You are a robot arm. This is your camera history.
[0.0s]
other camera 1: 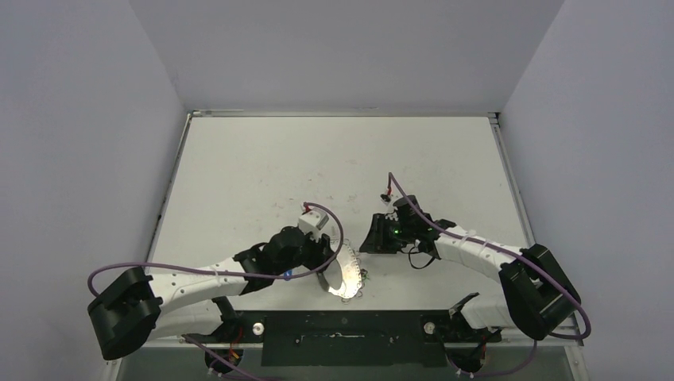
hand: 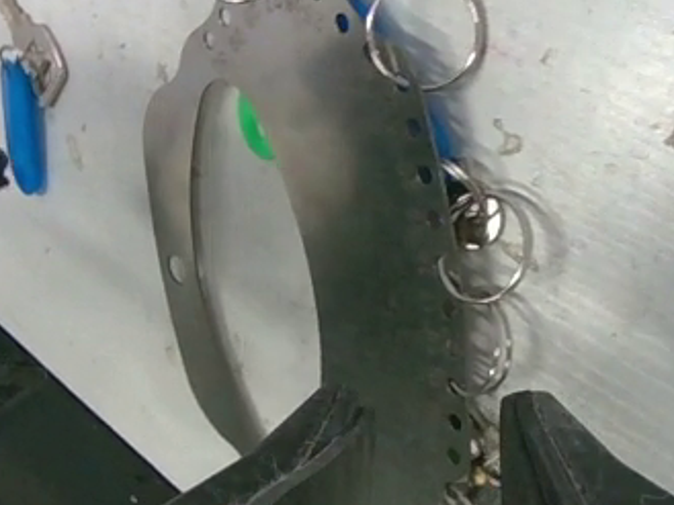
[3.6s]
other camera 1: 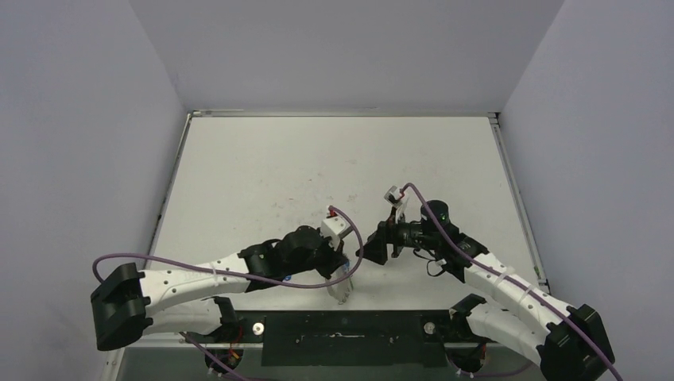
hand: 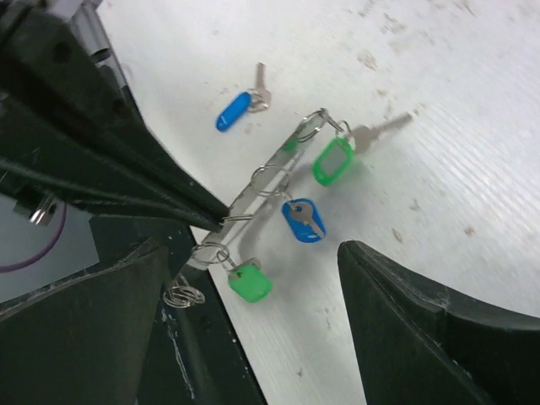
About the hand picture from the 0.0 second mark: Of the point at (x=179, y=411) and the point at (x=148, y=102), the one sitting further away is the point at (x=179, y=411).
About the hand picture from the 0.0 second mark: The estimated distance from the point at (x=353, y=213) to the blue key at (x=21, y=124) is 15.6 cm.
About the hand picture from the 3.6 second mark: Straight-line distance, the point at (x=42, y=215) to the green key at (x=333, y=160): 19.5 cm.
